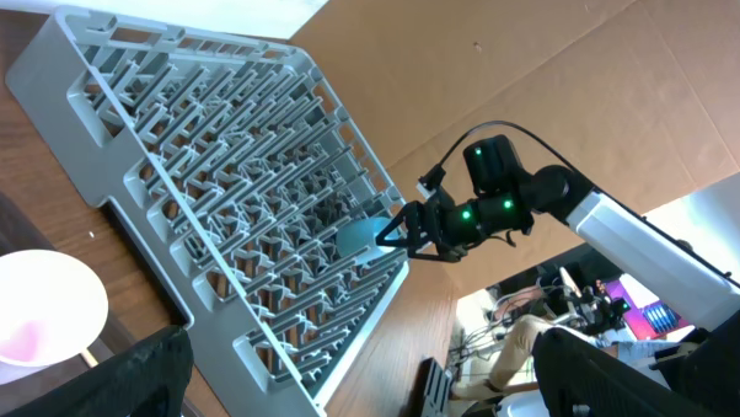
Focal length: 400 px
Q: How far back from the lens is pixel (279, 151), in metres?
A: It's roughly 0.687 metres from the lens.
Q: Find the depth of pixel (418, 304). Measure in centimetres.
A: Its depth is about 86.6 centimetres.
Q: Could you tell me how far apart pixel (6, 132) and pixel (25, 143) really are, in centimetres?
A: It comes to 1.6 centimetres.
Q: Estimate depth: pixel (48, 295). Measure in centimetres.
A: 28.2 centimetres.
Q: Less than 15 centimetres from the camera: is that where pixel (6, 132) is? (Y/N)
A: N
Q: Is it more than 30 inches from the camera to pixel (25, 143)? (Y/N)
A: N
